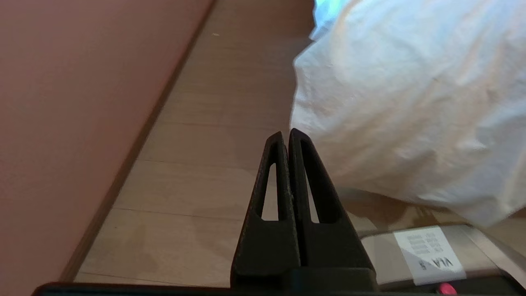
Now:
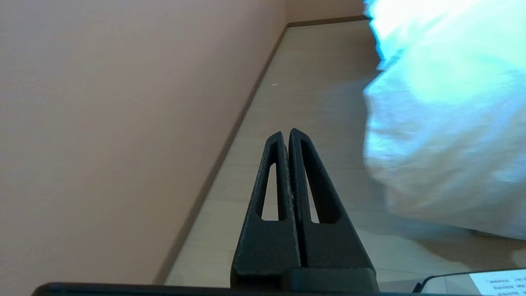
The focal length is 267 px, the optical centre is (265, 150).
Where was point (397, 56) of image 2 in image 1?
[326, 27]
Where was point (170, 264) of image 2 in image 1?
[96, 229]
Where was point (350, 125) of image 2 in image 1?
[289, 86]
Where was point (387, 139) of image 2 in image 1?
[310, 113]
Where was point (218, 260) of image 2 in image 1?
[149, 223]
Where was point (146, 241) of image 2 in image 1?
[64, 210]
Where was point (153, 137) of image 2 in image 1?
[63, 95]
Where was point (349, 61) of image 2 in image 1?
[295, 16]
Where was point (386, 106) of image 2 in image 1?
[311, 80]
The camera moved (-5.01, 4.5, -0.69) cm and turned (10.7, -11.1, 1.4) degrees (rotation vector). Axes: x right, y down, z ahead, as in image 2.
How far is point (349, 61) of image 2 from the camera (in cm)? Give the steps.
Same point in image 1: (295, 16)
Lens distortion: small
With the camera's turn undone = (295, 16) rotated by (-10.7, 11.1, -1.4) degrees = (342, 69)
Parallax in y = 69 − 61 = 8 px, too small to triangulate
Depth ≈ 171.7 cm
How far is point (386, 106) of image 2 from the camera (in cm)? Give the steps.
Same point in image 1: (311, 80)
Lens distortion: small
With the camera's turn undone = (311, 80) rotated by (-10.7, 11.1, -1.4) degrees = (363, 127)
Parallax in x = 363 − 386 = -23 px
Pixels from centre = 363 − 265 = 98 px
Depth = (focal length × move right − pixels from centre × move ahead) / parallax = (267 × (-5.01) − 98 × (-0.69)) / (-23) = (-1337.67 − (-67.62)) / (-23) = -1270.05 / (-23) = 55.2 cm
